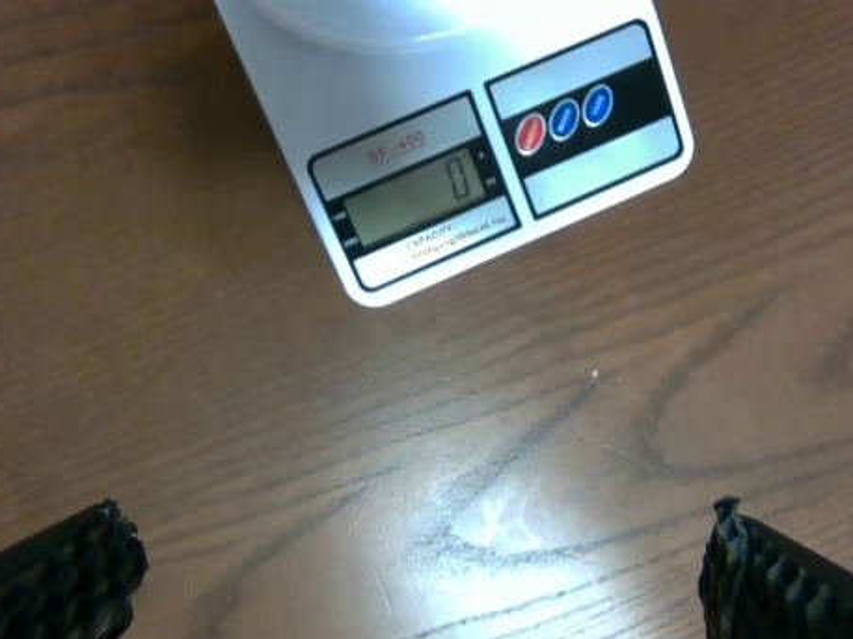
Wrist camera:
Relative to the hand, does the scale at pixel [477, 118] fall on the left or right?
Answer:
right
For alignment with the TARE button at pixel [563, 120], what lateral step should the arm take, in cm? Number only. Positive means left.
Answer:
-5
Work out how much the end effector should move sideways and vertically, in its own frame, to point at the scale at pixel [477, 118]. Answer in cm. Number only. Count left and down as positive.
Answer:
[-2, -5]
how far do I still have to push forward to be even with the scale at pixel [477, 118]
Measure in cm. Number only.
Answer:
17
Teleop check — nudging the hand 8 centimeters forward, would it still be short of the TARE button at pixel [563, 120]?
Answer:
yes
